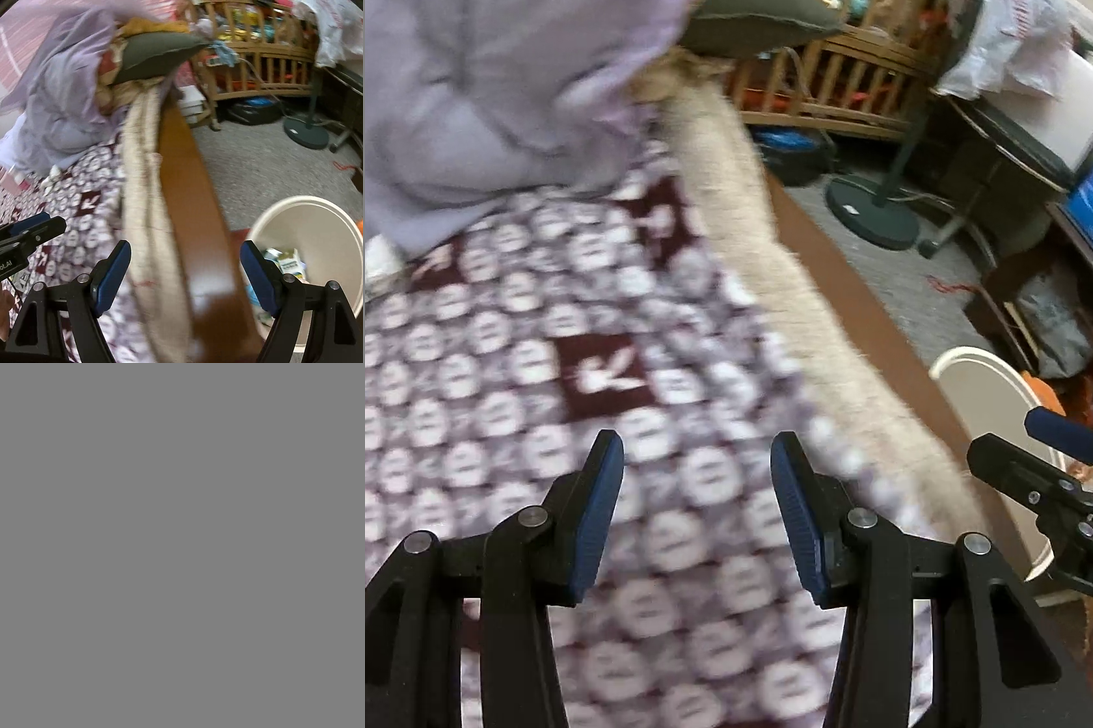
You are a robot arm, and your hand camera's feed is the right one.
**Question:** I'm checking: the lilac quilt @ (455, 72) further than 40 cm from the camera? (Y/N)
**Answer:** N

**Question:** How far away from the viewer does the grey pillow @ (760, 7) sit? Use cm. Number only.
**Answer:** 22.6

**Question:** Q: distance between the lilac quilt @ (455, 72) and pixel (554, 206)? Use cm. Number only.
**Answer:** 12.8

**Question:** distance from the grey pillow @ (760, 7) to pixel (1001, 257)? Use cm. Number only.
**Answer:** 133.4

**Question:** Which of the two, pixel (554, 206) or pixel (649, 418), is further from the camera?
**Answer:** pixel (554, 206)

